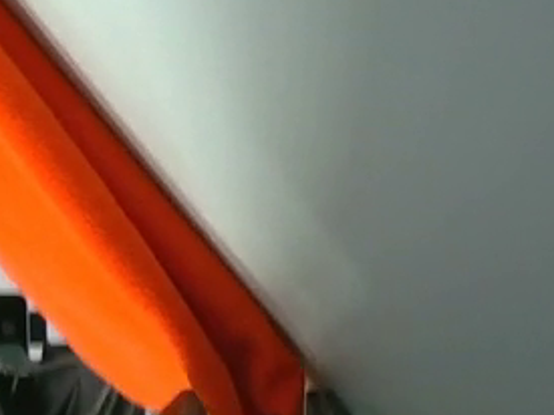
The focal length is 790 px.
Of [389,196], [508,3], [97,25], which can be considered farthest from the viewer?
[97,25]

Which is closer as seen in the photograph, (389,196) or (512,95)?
(512,95)

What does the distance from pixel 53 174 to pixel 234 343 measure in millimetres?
46

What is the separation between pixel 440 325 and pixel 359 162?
2.6cm

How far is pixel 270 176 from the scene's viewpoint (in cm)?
11.1

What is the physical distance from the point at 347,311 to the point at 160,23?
50 millimetres

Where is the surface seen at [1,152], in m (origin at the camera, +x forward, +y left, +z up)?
(0.155, 0.054, 0.011)

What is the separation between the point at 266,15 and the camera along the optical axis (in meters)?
0.09

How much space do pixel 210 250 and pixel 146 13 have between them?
0.179ft

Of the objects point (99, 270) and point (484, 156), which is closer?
point (484, 156)

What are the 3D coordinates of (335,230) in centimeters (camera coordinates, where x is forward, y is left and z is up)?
(10.7, -0.8, -0.3)

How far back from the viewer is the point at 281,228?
120 millimetres

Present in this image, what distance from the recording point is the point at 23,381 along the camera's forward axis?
430 mm

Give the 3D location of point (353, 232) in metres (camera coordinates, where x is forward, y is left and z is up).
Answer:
(0.103, -0.010, -0.003)

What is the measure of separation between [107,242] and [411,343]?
6.2 cm

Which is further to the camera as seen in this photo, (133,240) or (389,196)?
(133,240)

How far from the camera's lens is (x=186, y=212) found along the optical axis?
0.485 ft

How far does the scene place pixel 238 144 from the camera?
112mm

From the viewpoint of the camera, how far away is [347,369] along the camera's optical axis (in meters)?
0.14

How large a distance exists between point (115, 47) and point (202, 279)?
4.7cm

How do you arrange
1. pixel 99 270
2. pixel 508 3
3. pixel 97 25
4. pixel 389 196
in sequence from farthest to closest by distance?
1. pixel 99 270
2. pixel 97 25
3. pixel 389 196
4. pixel 508 3

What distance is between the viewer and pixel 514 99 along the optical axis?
6.7 centimetres

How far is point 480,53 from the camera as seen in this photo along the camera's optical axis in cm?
6.7
